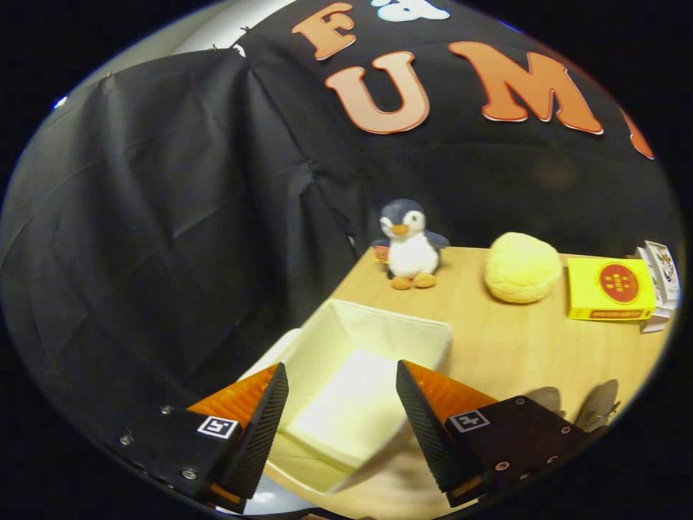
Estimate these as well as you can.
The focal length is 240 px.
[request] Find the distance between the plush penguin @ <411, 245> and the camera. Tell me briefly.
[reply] It's about 20.8 in away.
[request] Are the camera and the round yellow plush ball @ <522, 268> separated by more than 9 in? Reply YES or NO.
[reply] YES
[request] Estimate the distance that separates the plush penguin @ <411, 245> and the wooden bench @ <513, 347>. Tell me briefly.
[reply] About 13.3 in.
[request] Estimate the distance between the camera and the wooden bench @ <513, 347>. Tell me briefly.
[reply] Close to 12.7 in.
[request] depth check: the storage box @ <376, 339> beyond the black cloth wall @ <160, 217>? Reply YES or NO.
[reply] NO
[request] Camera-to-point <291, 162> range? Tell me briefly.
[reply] It's about 30.3 in away.
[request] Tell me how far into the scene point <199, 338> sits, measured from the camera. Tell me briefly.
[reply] Depth: 23.3 in.
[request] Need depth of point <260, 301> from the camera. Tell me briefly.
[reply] Depth: 30.9 in.
